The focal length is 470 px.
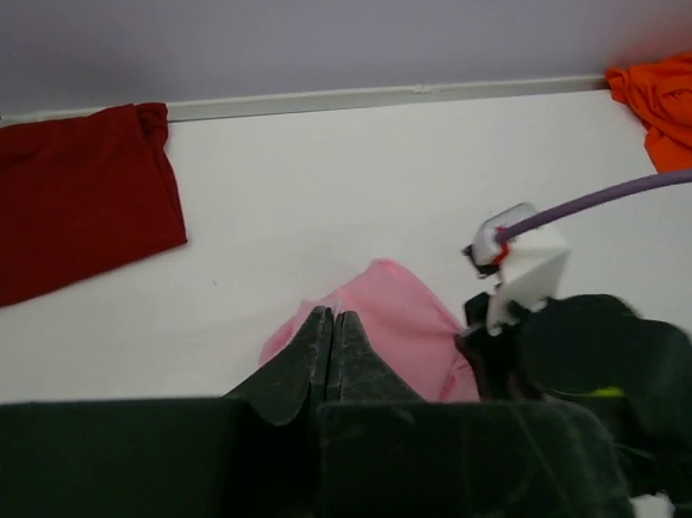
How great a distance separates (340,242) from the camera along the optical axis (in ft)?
1.929

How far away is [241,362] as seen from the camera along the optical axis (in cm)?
52.3

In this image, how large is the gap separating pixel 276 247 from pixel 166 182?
0.163 meters

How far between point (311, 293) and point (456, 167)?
27.0 centimetres

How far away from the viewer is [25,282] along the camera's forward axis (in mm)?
531

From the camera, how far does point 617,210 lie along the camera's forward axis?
24.90 inches

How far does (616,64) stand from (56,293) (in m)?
0.854

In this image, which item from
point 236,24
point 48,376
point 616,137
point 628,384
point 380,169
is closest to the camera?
point 628,384

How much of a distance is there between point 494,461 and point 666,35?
0.870 m

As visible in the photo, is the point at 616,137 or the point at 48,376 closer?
the point at 48,376

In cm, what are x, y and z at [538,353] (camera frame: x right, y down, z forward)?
(9.4, 4.6, 22.4)

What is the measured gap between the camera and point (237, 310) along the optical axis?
546 mm

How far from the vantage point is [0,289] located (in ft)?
1.723

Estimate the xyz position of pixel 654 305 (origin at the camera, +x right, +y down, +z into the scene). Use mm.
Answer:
(394, 59, 580)

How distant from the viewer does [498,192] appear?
631mm

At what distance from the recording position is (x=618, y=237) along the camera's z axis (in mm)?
616

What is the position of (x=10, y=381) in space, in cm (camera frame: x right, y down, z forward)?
(-35.9, 13.1, 50.0)

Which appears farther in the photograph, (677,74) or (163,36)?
(677,74)

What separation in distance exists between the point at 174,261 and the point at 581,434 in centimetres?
57.7

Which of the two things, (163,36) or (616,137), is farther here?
(616,137)

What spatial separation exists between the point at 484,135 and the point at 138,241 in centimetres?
48.4

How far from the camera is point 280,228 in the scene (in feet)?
1.937

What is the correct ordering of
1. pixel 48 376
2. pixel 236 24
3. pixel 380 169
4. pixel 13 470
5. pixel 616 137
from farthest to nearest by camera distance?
pixel 616 137 > pixel 380 169 > pixel 236 24 > pixel 48 376 > pixel 13 470
